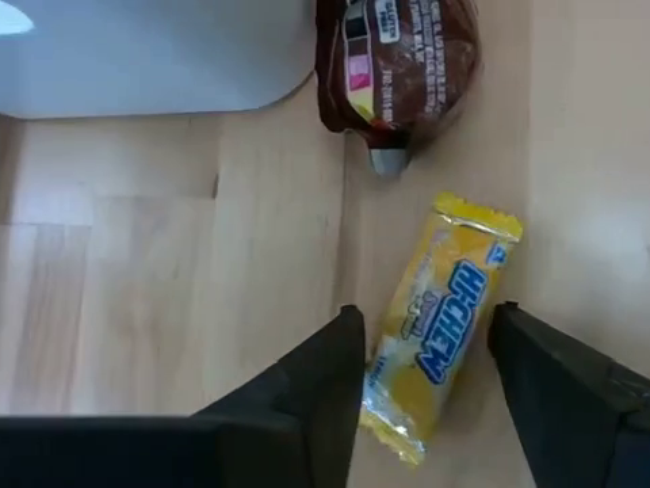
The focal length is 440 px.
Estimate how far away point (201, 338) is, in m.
0.123
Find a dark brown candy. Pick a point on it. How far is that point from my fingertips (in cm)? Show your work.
Where the fingertips would meet: pixel (433, 325), depth: about 11.0 cm
Dark brown candy: pixel (396, 61), depth: about 9.4 cm
Forward = object depth - fingertip depth = 9.4 - 11.0 = -1.6 cm
Right of the fingertips: about -0.9 cm
Down from the fingertips: about -5.9 cm
Total distance = sqrt(forward^2 + right^2 + down^2) = sqrt((-1.6)^2 + (-0.9)^2 + (-5.9)^2) = 6.2 cm
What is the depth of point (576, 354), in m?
0.078
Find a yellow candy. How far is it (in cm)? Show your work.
Position in the image: (450, 293)
Edge pixels: (381, 441), (484, 206)
Size in the image = sqrt((484 - 381)^2 + (441 - 206)^2) = 257 px
Actual size: about 6.0 cm
Distance = focal length * actual size / size in the image = 440 * 6.0 / 257 = 10.3 cm
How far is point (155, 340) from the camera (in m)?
0.125
